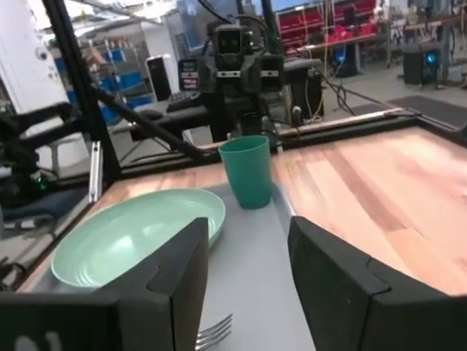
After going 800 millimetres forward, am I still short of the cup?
No
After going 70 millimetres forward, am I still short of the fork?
Yes
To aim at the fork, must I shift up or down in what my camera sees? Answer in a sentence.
Nudge it down.
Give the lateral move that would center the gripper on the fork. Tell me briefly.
20 millimetres left, more or less.
